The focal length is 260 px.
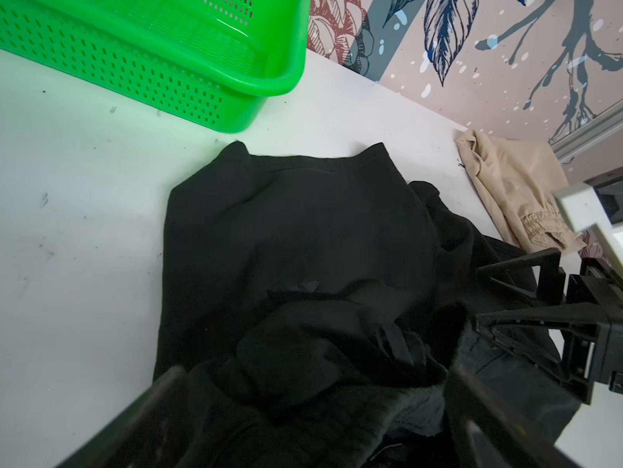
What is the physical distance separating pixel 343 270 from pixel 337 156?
172mm

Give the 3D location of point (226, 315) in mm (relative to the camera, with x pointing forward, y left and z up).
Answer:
(213, 68, -61)

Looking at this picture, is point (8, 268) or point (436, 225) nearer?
point (8, 268)

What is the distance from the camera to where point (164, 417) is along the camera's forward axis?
8.4 centimetres

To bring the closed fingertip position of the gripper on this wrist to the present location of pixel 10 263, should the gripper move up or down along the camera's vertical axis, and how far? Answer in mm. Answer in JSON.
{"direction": "up", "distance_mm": 30}

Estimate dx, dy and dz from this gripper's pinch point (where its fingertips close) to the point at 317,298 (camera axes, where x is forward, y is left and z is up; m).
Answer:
(0.162, -0.005, -0.009)

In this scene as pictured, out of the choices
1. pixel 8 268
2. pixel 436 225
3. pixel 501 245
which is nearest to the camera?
pixel 8 268

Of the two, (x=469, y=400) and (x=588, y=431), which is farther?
(x=588, y=431)

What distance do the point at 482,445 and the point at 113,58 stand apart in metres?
0.335

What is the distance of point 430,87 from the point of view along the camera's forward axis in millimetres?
564

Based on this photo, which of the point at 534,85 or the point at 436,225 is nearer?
the point at 436,225

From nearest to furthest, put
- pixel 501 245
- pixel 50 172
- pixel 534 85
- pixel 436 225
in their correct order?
pixel 50 172 < pixel 436 225 < pixel 501 245 < pixel 534 85

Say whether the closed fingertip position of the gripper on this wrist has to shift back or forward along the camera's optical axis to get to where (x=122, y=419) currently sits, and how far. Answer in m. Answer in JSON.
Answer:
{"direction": "back", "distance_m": 0.023}

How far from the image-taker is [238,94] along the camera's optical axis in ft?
0.811

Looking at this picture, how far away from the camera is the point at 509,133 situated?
0.675 m

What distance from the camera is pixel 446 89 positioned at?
571 millimetres

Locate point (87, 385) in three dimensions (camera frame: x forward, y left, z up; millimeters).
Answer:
(176, 146, -92)

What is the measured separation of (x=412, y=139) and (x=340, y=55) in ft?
0.674

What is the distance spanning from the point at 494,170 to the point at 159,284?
2.012 ft

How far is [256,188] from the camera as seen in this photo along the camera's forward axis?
27.3cm

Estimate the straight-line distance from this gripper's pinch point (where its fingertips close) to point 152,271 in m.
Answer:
0.182

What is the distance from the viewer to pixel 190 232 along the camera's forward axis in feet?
0.742

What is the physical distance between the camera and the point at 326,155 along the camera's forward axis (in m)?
0.371

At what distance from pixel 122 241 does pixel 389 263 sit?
266 mm

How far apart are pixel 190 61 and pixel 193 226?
0.123 m

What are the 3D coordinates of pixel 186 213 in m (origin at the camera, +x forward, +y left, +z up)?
(0.229, 0.109, 0.017)

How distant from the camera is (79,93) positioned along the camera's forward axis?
0.254 meters
